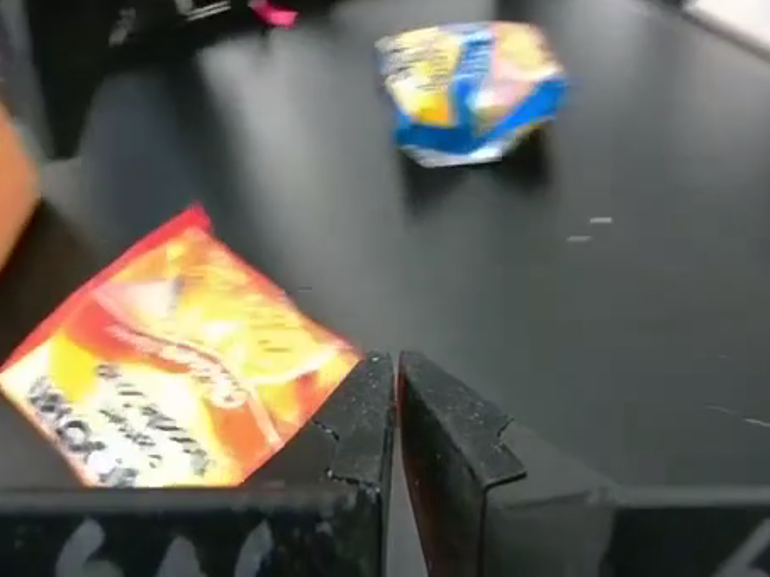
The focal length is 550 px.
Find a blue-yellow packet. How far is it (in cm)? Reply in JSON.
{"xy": [477, 85], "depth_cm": 31.6}
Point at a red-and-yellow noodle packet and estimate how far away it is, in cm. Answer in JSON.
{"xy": [172, 375], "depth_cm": 21.7}
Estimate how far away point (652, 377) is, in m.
0.22
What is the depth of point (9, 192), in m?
0.32
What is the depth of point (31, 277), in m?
0.32
